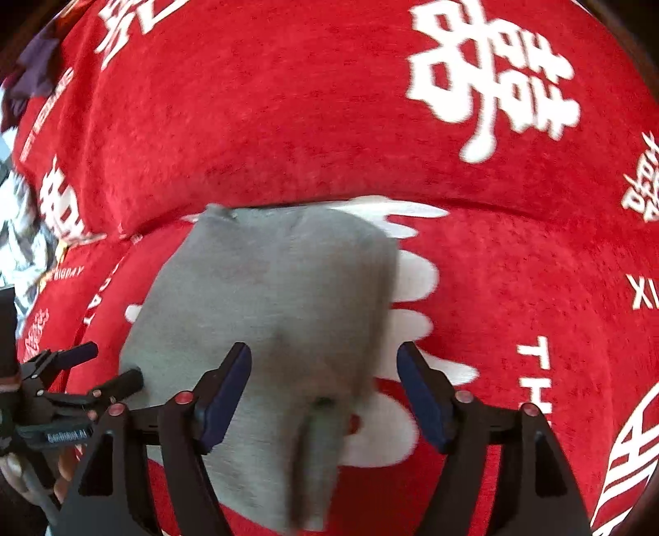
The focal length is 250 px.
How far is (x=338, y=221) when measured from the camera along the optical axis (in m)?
0.231

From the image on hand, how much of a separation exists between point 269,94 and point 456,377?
27.5 cm

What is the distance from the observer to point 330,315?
0.566ft

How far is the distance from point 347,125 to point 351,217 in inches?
3.45

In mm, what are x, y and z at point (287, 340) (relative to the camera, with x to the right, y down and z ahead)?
(-24, 39, 161)

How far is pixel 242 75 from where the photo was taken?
16.9 cm

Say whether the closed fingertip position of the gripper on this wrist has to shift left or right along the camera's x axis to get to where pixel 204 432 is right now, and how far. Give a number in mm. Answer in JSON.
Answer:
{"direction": "left", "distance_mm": 38}

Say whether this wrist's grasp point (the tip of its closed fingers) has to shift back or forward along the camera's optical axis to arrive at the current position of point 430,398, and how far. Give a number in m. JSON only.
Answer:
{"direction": "back", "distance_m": 0.055}

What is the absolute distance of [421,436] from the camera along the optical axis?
0.137 meters

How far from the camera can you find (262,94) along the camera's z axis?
17.7 centimetres

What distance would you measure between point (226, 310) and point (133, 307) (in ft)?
0.672

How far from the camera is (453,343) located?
0.172 m

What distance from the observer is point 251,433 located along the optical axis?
0.121 metres

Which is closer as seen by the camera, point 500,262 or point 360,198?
point 500,262

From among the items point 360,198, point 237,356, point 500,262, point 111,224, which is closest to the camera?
point 237,356

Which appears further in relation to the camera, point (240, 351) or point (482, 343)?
point (482, 343)

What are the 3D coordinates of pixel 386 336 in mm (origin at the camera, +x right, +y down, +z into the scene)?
(48, 43, 188)

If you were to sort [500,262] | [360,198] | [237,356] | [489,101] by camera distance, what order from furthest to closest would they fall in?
[360,198], [500,262], [489,101], [237,356]

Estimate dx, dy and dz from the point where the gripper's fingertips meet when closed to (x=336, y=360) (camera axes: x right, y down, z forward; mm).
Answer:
(7, 14, 26)

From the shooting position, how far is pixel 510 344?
158 millimetres

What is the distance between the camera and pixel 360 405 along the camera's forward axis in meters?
0.159

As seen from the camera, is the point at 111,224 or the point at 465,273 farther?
the point at 111,224

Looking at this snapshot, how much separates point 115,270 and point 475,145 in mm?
570

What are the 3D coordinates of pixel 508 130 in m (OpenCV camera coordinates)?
(0.163, -0.133, 0.149)

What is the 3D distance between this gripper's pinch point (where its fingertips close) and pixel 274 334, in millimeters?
48

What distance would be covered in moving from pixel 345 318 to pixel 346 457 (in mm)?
97

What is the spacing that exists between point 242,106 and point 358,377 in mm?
247
